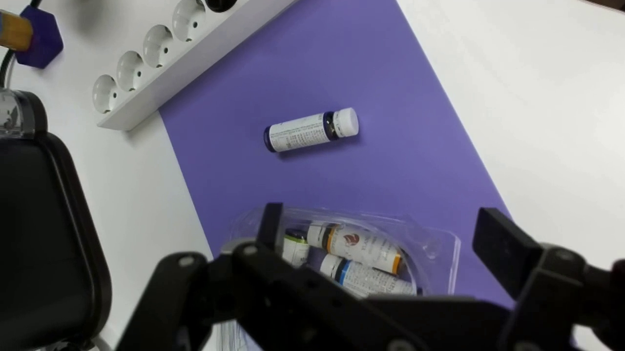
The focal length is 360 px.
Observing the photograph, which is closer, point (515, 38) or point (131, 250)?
point (515, 38)

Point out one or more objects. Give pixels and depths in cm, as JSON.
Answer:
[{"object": "container", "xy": [441, 250], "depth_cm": 21.6}]

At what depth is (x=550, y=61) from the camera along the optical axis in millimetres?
239

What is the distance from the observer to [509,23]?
0.25 meters

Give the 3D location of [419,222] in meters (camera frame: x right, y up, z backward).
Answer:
(0.081, -0.035, -0.276)

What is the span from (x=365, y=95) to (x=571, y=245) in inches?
7.04

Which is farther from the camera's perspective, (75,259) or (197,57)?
(75,259)

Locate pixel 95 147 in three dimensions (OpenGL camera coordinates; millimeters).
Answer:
(-267, 37, -438)

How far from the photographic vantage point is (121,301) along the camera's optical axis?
42.5cm

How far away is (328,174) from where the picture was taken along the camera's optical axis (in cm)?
30.7

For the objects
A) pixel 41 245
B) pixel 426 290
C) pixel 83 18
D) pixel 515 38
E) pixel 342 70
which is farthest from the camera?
pixel 83 18

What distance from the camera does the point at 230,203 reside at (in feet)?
1.16

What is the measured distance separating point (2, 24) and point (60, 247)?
26.9 centimetres

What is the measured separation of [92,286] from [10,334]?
0.08m

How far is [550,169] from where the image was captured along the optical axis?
0.24 meters

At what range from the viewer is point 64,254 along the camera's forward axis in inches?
16.68

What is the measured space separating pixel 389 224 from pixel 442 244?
6.1 centimetres

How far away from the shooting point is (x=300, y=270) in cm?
9.8
